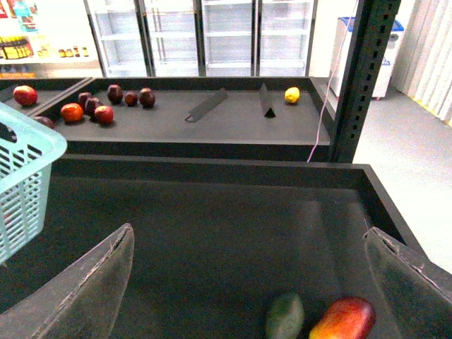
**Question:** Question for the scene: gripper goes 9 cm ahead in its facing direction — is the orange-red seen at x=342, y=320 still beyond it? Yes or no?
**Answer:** yes

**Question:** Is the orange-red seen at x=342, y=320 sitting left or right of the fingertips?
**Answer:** right

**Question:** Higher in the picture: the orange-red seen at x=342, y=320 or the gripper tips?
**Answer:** the gripper tips

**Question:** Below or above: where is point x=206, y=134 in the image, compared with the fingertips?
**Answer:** above

